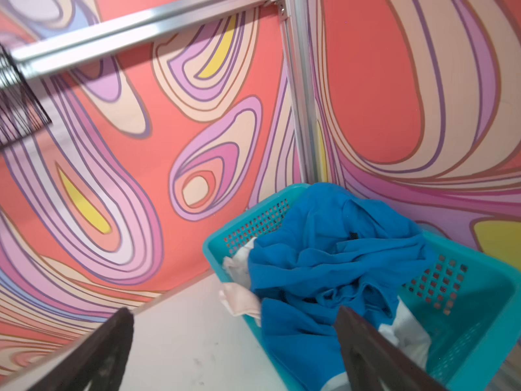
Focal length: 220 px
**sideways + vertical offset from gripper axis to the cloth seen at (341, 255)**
Right 138 millimetres / down 99 millimetres.

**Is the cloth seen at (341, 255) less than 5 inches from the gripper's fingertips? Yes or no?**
No.

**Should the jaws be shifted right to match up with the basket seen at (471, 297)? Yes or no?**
Yes.

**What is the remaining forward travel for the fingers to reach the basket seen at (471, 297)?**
121 millimetres.

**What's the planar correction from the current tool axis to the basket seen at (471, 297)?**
Right 295 millimetres / down 138 millimetres.

